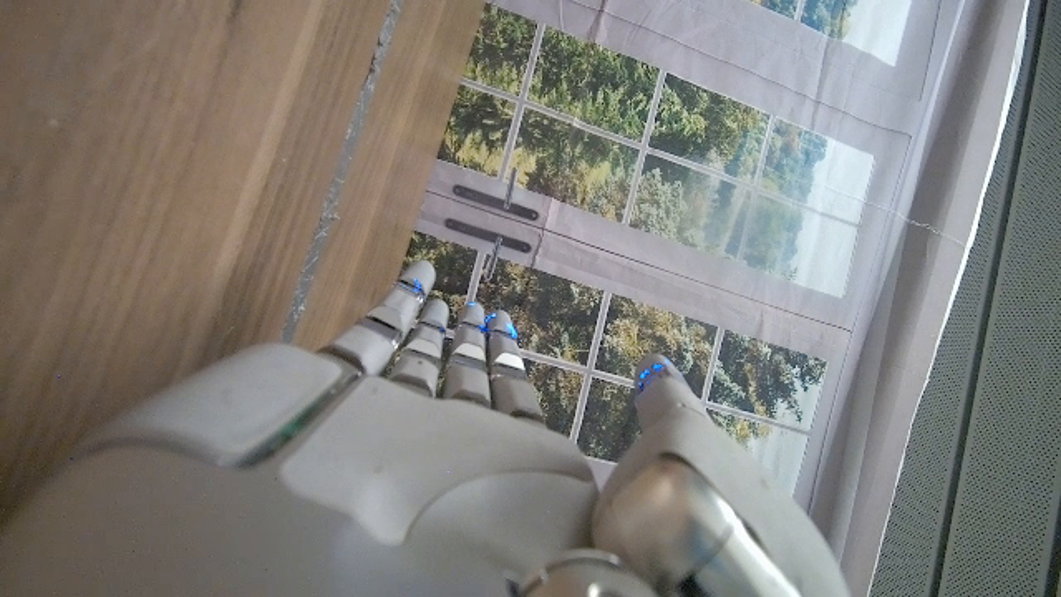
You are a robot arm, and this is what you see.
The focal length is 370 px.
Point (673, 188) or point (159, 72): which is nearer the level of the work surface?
It's point (159, 72).
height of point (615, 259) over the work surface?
It's 11.5 in up.
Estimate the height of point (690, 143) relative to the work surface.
Its height is 14.0 in.
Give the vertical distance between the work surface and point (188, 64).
Its height is 0.0 in.
